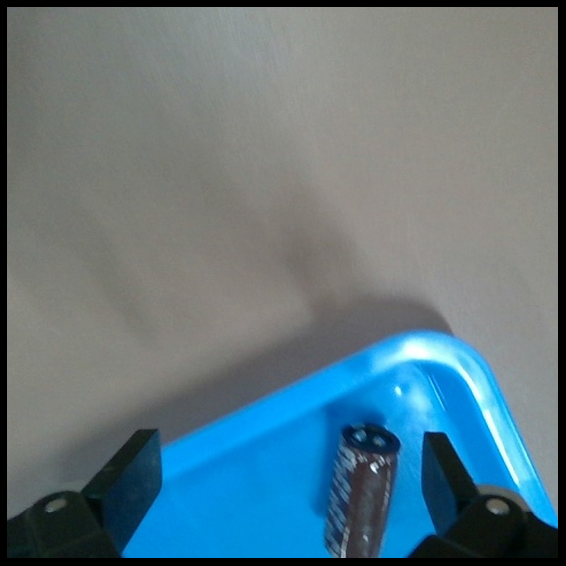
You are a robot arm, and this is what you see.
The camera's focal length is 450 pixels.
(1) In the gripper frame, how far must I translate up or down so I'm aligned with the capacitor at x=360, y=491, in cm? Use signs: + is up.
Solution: -3.6
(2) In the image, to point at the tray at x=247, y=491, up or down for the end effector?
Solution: down
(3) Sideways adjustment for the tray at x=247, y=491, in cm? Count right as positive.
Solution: -2.8
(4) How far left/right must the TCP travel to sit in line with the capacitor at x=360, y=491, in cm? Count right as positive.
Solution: 3.0
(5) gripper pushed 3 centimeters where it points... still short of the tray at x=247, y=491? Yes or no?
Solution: Yes.
